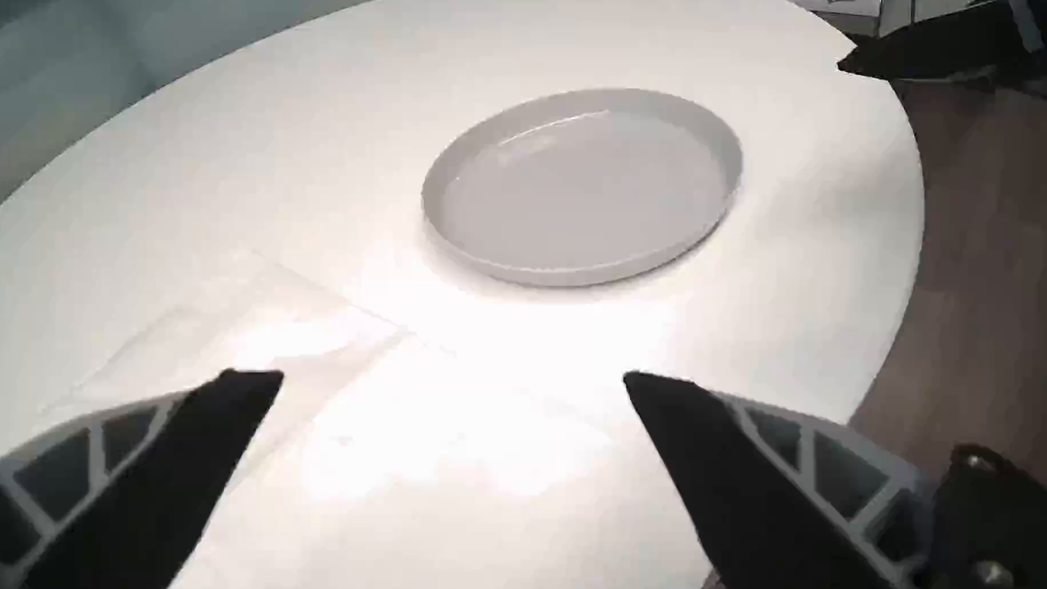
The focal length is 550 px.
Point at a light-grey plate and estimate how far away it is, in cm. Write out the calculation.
Pixel: (575, 187)
Endpoints: (423, 201), (740, 174)
Size in the image = sqrt((740 - 423)**2 + (201 - 174)**2) = 318 px
Physical size ~ 18.1 cm
Depth = focal length * physical size / size in the image = 550 * 18.1 / 318 = 31.3 cm
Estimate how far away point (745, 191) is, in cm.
29.6
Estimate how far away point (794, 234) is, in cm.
26.3
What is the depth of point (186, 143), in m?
0.577
